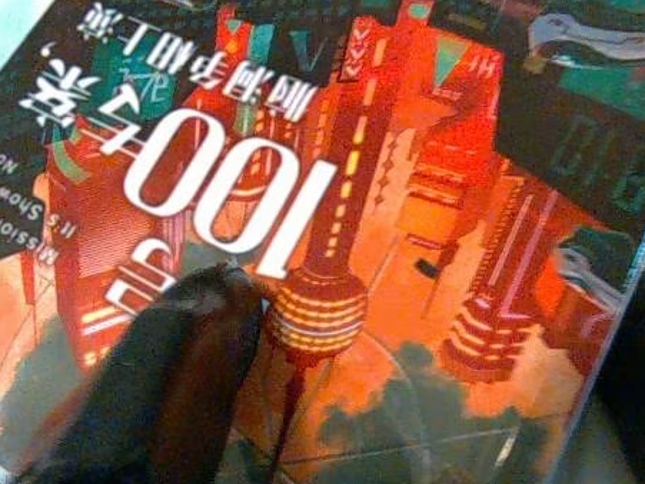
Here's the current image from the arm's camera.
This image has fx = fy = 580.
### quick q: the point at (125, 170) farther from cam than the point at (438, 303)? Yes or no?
yes

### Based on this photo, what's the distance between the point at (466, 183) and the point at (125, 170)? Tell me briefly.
~6.8 cm

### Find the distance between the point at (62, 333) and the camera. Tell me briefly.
Roughly 11.2 cm from the viewpoint.

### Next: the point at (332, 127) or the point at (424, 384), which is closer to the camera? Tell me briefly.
Going with the point at (424, 384).

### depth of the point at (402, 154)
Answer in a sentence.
The point at (402, 154) sits about 10.3 cm away.

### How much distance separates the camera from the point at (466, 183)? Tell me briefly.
Estimated at 9.7 cm.

